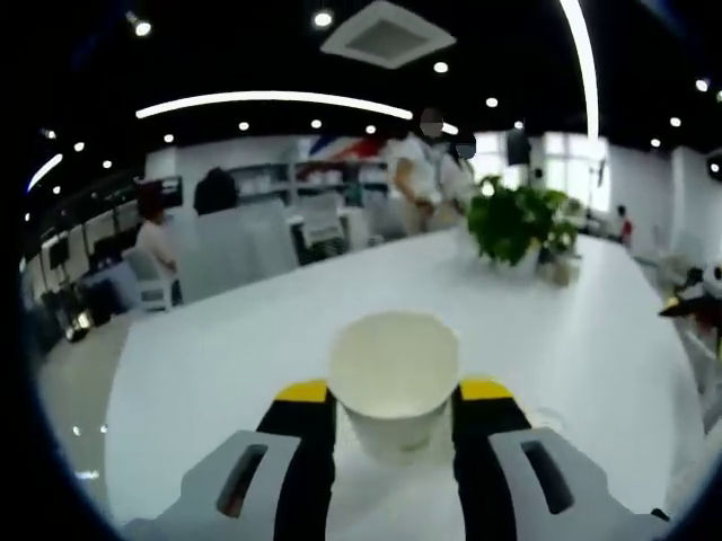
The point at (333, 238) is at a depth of 2747 mm.
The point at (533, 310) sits 477 mm from the camera.
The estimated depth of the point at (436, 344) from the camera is 107 mm.
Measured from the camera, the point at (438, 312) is 505 mm away.
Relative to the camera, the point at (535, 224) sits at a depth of 538 mm.
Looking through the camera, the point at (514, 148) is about 1694 mm away.
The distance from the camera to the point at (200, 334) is 424 mm.
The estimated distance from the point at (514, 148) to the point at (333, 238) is 2167 mm.
